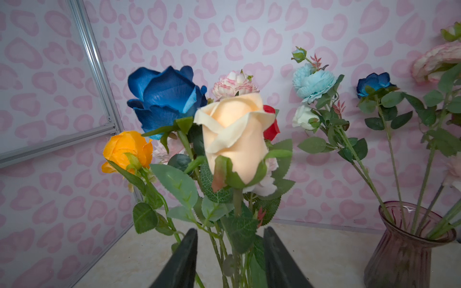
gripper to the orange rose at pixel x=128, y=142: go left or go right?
I'd say left.
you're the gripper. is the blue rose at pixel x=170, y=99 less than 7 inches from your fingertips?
yes
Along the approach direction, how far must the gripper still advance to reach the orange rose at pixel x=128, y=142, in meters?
Around 0.142 meters to go.
